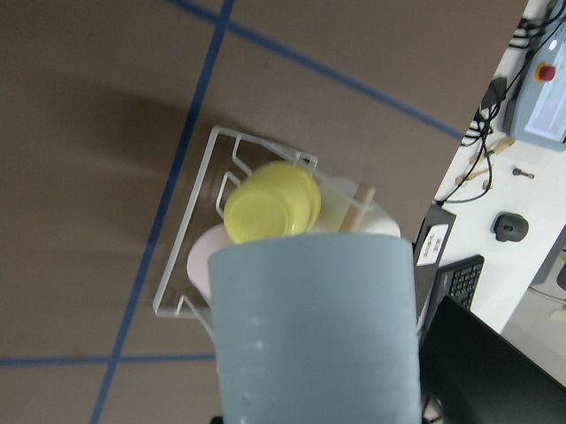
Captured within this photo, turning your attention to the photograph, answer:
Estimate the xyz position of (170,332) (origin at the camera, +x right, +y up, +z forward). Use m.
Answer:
(-0.147, -0.158, 0.527)

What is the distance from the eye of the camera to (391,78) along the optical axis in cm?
49.5

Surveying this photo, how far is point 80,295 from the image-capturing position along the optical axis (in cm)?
44.4

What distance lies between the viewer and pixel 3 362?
0.441 metres

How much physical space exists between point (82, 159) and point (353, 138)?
30.7 centimetres

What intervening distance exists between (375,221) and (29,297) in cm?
35.7

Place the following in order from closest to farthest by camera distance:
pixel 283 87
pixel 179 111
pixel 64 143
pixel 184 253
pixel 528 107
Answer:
pixel 64 143 < pixel 179 111 < pixel 283 87 < pixel 184 253 < pixel 528 107

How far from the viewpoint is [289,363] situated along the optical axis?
0.089 m

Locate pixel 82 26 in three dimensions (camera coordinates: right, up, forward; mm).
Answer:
(-164, 150, 332)

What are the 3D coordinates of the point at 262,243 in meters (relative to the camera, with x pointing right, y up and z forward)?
(-0.005, -0.008, 0.102)

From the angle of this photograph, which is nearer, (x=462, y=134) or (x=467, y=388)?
(x=462, y=134)

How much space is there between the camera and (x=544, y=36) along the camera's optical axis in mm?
713

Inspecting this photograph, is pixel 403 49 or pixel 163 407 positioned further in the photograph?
pixel 163 407

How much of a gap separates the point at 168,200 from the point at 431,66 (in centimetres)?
36.1

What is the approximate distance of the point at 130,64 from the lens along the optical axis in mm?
360

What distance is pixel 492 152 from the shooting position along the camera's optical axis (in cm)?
81.2

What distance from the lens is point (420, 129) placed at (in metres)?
0.557

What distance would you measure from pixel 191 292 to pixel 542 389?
484mm

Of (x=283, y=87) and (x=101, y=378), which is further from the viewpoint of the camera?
(x=101, y=378)

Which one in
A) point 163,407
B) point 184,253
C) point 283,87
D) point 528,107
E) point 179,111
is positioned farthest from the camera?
point 528,107

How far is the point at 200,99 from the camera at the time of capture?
15.85 inches

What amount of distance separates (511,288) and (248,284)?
1.260m

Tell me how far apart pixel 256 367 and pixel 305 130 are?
1.303ft
